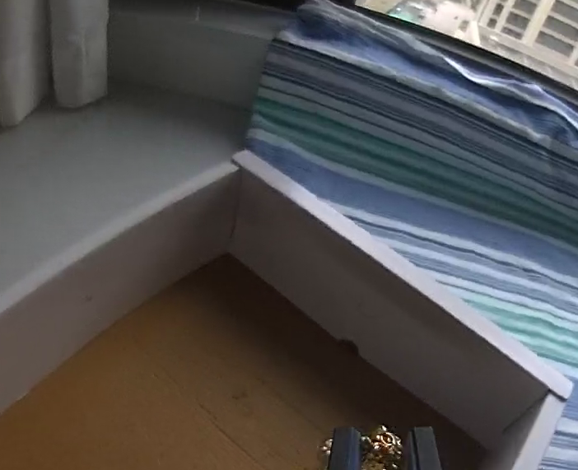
Judging by eye, the point at column 126, row 44 is sixty-two centimetres from the camera.
Out of the point at column 94, row 20 and the point at column 67, row 406, closest to the camera is the point at column 67, row 406.
The point at column 508, row 48 lies at roughly sixty-five centimetres from the camera.
Comparing the point at column 235, row 104 and the point at column 559, row 118, the smaller distance from the camera belongs to the point at column 559, row 118.
The Euclidean distance from the point at column 94, row 20 to the point at column 126, row 44 measures seven centimetres.
